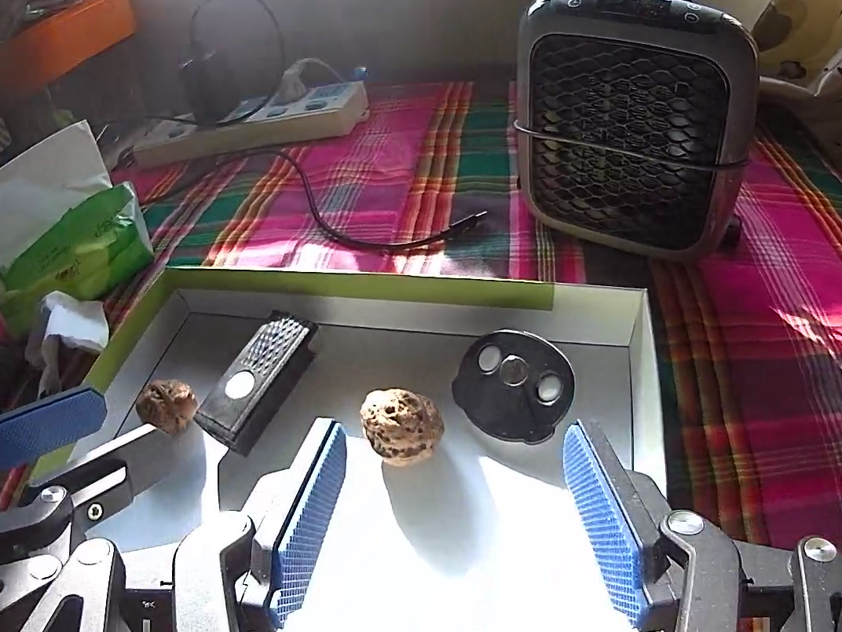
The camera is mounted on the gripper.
Should a claim that the pale walnut seen at (400, 415) takes up less space than the grey fan heater seen at (632, 142) be corrected?
1. yes
2. no
Answer:
2.
If you were aiming the camera, would you swing it right or left to put the white button seen at (239, 385) dead centre?
1. right
2. left
Answer:
2.
If I poke the darker walnut seen at (166, 406) on its left side, will it slide toward the centre of the photo?
1. no
2. yes
Answer:
2.
For someone standing across from the camera and looking straight back at it, is the white button seen at (239, 385) to the right or left of the pale walnut seen at (400, 415)?
1. right
2. left
Answer:
1.
If this photo were mirrored by mistake, on which side of the darker walnut seen at (166, 406) would the pale walnut seen at (400, 415) appear, left or right?
1. right
2. left
Answer:
2.
If the photo were flipped upside down, which of the grey fan heater seen at (632, 142) or the darker walnut seen at (166, 406) would end up nearer the top edge?
1. the grey fan heater
2. the darker walnut
Answer:
2.
